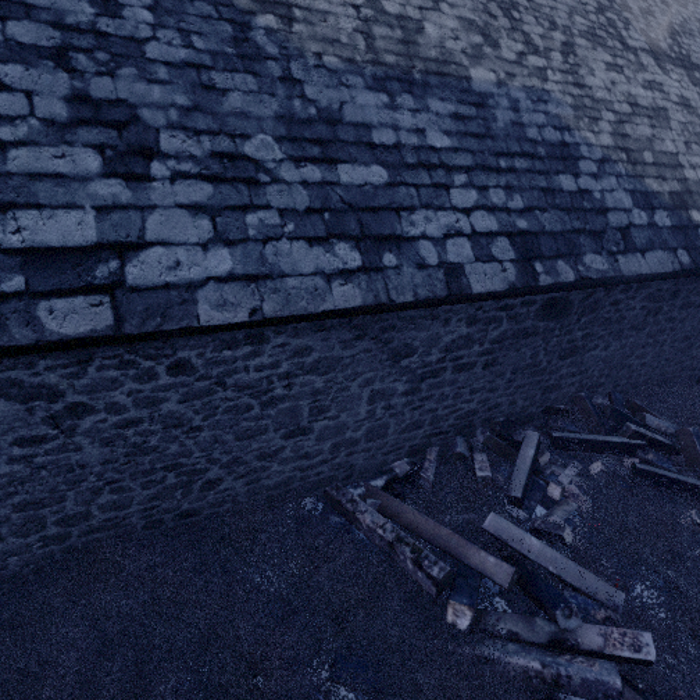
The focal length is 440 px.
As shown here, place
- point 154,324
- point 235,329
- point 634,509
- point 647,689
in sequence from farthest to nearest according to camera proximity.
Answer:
point 634,509, point 647,689, point 235,329, point 154,324

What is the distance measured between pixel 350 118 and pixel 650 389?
7.56 meters

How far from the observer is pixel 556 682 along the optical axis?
153 inches

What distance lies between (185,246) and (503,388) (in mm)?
4511

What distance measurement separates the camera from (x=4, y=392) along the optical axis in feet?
10.5

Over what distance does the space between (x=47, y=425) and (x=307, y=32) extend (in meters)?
4.38

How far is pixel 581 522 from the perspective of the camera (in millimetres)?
5692

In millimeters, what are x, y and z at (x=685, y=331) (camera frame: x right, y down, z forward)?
(5812, -344, 7679)

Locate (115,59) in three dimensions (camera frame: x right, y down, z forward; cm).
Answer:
(-192, -239, 355)

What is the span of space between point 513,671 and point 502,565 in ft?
2.70

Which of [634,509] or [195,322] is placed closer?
[195,322]

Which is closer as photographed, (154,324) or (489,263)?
(154,324)

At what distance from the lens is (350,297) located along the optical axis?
3.90 meters

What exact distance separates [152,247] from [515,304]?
12.9 feet

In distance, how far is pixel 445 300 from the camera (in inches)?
174

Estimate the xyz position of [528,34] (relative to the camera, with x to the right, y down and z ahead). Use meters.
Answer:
(2.47, -4.38, 5.97)

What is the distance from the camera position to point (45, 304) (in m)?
2.97

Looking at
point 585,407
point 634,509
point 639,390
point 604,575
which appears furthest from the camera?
point 639,390

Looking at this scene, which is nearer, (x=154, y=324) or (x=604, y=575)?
(x=154, y=324)

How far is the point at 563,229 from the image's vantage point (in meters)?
5.31

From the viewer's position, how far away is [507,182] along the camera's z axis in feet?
16.7

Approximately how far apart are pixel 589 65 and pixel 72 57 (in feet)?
22.1

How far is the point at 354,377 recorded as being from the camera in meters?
4.71
